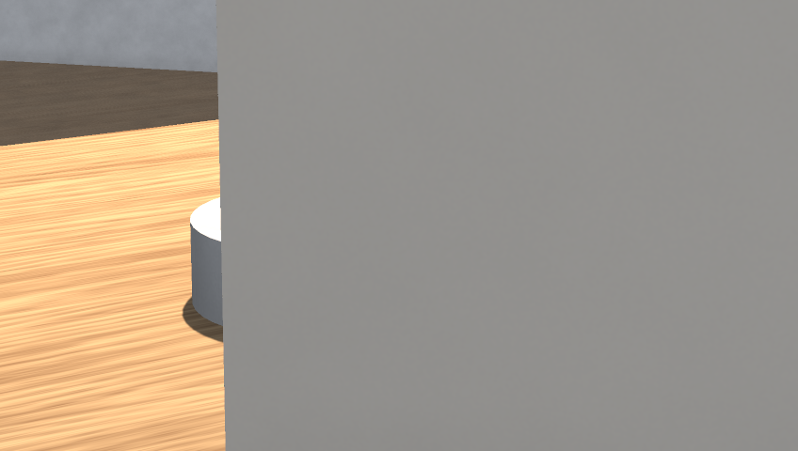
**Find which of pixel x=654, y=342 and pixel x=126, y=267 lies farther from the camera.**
pixel x=126, y=267

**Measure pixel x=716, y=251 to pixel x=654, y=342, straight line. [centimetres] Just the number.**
1.5

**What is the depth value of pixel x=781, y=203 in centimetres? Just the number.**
21.7

